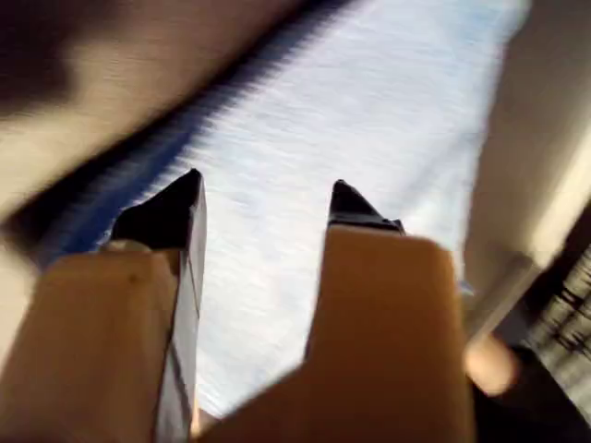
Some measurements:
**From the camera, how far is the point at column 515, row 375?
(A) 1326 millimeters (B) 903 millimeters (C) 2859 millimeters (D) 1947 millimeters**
B

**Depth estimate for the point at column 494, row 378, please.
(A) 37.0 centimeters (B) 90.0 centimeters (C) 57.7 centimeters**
B

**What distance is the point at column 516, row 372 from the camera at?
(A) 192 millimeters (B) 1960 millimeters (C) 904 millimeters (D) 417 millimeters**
C

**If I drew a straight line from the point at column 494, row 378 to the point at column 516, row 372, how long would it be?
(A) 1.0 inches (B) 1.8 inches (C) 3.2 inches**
B

